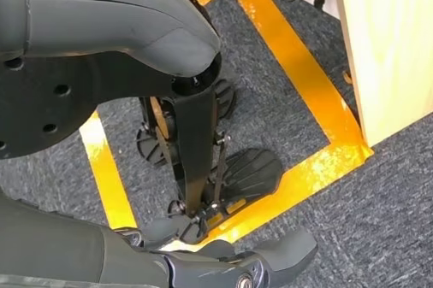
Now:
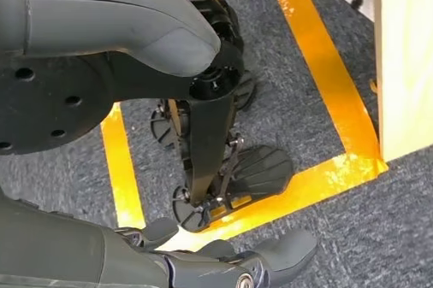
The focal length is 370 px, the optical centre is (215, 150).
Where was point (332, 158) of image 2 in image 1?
[318, 151]
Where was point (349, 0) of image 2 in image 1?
[312, 1]
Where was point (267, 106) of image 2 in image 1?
[248, 111]
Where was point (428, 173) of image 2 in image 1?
[411, 151]
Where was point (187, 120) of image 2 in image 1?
[173, 123]
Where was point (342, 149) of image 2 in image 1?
[327, 141]
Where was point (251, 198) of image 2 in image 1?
[245, 201]
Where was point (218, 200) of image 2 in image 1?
[213, 207]
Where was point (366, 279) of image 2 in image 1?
[370, 262]
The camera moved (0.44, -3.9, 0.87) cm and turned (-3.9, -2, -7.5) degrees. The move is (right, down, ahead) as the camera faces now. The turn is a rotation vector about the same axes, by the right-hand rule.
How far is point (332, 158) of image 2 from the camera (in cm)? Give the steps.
Match in image 1: (318, 151)
Lens distortion: small
Without the rotation = (318, 151) rotated by (3.9, 2, 7.5) degrees = (333, 140)
Disparity in y = 140 - 158 = -18 px
Pixels from centre = 140 - 150 = -10 px
Depth = (focal length * move down - pixels from centre * move ahead) / disparity = (370 * (-3.9) - (-10) * 0.87) / (-18) = (-1443 - (-8.7)) / (-18) = -1434.3 / (-18) = 79.7 cm
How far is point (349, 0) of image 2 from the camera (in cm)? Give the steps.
Match in image 1: (312, 1)
Lens distortion: small
Without the rotation = (312, 1) rotated by (3.9, 2, 7.5) degrees = (350, -15)
Disparity in y = -15 - 0 = -15 px
Pixels from centre = -15 - 150 = -165 px
Depth = (focal length * move down - pixels from centre * move ahead) / disparity = (370 * (-3.9) - (-165) * 0.87) / (-15) = (-1443 - (-143.55)) / (-15) = -1299.45 / (-15) = 86.6 cm
